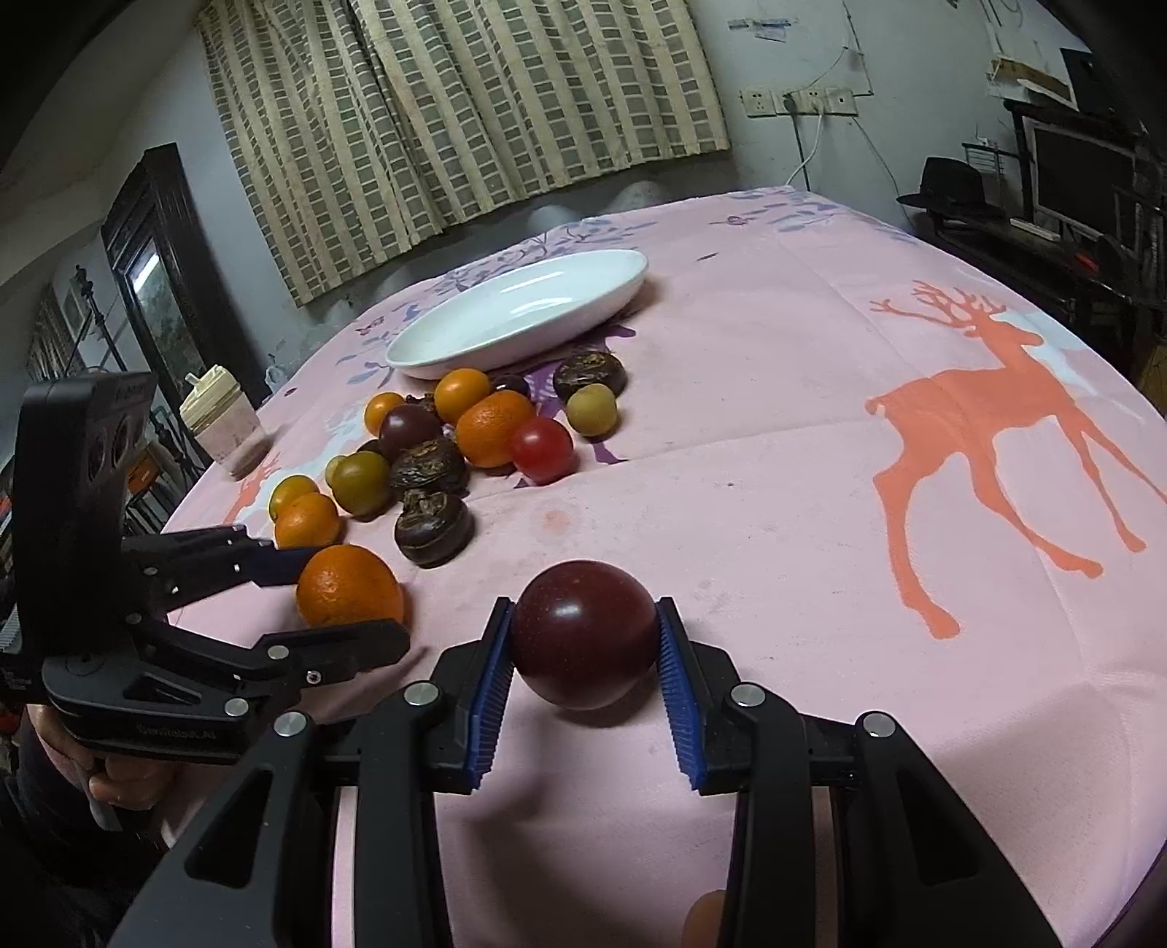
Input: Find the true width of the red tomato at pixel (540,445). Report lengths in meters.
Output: 0.028 m
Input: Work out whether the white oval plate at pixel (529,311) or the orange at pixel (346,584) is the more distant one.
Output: The white oval plate
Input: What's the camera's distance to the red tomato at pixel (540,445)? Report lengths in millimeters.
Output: 198 mm
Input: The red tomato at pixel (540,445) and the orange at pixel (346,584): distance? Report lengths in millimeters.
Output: 101 mm
